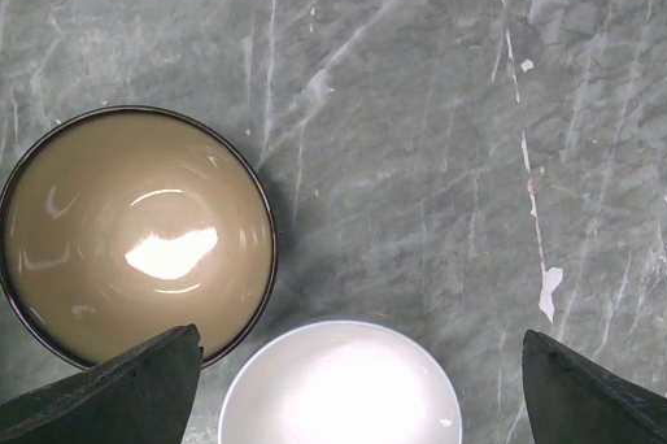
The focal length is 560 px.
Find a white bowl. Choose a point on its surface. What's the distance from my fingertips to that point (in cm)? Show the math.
Where the fingertips would meet: pixel (358, 342), depth ~ 14.9 cm
White bowl: pixel (339, 422), depth ~ 32.1 cm
Ahead = object depth - fingertip depth = 32.1 - 14.9 = 17.2 cm
Right of the fingertips ~ -1.8 cm
Down from the fingertips ~ 6.6 cm
Total distance = sqrt(ahead**2 + right**2 + down**2) = sqrt(17.2**2 + (-1.8)**2 + 6.6**2) = 18.5 cm
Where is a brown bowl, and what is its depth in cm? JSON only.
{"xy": [136, 230], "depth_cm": 29.6}
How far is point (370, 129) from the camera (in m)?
0.32
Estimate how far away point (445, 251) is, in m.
0.33
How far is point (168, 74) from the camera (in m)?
0.30
